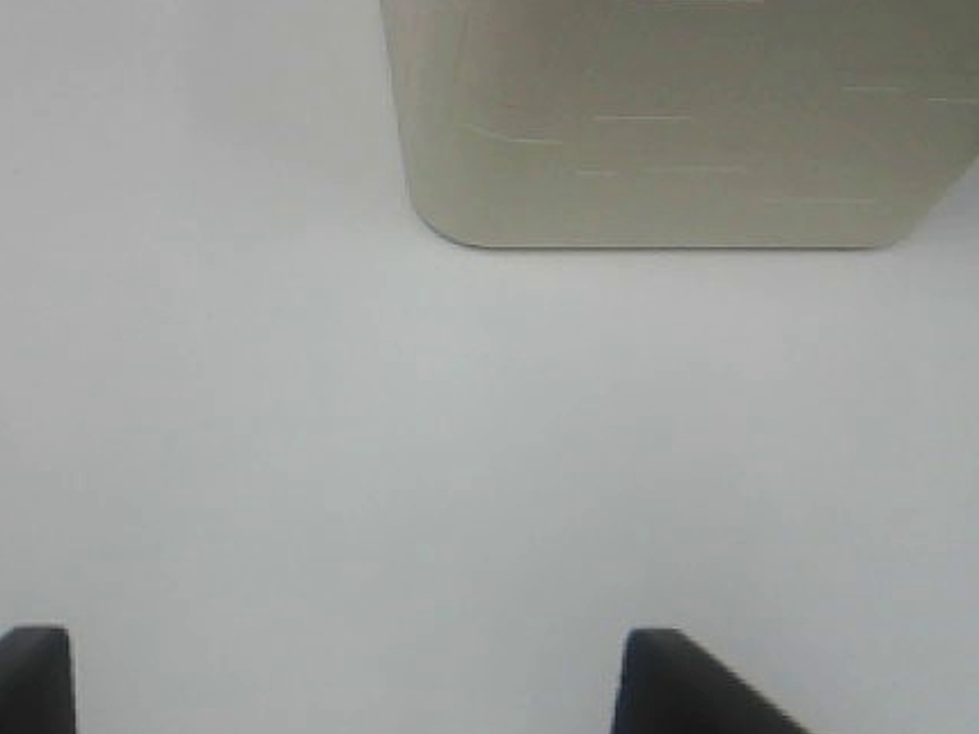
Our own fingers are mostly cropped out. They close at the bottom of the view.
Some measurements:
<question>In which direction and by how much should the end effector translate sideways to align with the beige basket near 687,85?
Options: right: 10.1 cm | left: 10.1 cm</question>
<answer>right: 10.1 cm</answer>
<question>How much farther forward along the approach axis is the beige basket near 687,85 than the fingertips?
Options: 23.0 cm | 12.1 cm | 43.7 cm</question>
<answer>23.0 cm</answer>
